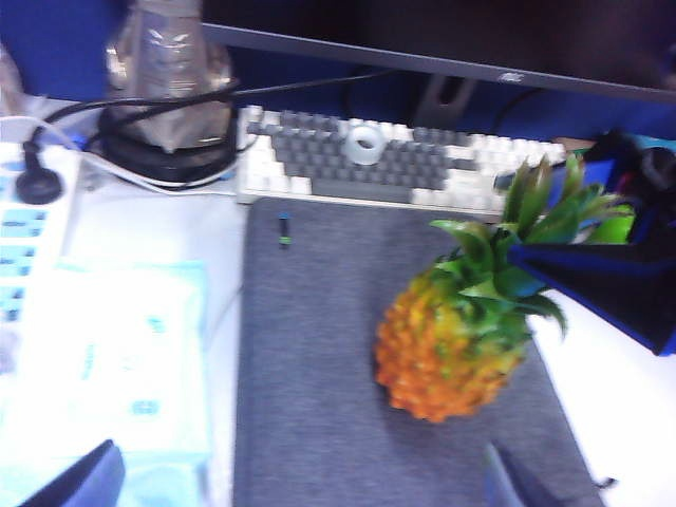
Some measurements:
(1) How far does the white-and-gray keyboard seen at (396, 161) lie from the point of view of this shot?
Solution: 568 millimetres
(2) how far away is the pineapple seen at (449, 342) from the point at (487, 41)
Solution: 306 millimetres
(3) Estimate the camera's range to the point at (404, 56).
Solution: 448 millimetres
